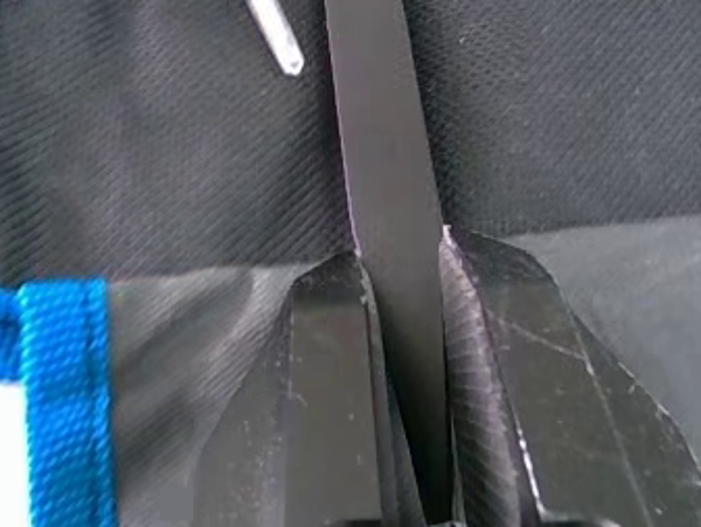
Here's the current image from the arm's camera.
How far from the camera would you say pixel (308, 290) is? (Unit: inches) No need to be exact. 3 in.
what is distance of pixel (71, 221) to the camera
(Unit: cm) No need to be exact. 10 cm.
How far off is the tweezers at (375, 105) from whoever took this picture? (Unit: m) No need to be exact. 0.10 m.
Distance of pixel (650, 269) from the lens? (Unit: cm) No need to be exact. 11 cm.
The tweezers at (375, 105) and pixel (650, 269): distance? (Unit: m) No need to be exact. 0.04 m.
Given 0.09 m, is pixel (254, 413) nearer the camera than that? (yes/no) Yes.
